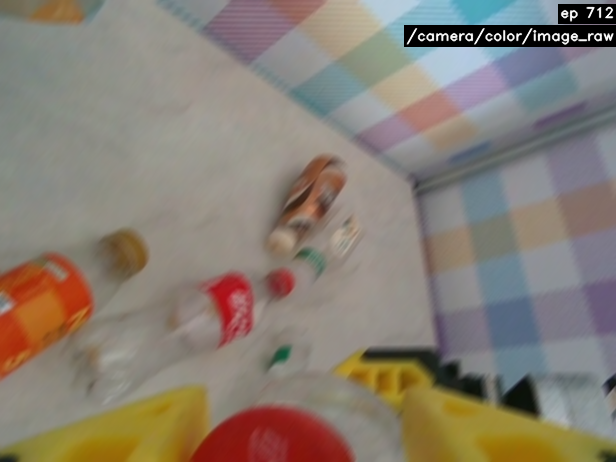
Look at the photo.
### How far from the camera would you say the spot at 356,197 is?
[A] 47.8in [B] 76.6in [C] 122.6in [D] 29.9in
[D]

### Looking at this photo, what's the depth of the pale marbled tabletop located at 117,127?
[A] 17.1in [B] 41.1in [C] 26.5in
[A]

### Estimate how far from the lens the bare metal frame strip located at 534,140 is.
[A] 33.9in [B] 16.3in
[A]

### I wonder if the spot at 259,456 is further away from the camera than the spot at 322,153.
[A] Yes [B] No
[B]

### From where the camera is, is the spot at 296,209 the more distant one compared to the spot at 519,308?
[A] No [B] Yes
[A]

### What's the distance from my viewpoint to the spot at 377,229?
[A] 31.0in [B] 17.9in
[A]

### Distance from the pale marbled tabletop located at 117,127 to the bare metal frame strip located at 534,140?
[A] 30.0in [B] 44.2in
[A]

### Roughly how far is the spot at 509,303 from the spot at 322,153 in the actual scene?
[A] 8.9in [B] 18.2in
[B]

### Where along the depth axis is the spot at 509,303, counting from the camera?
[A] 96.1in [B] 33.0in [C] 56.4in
[B]

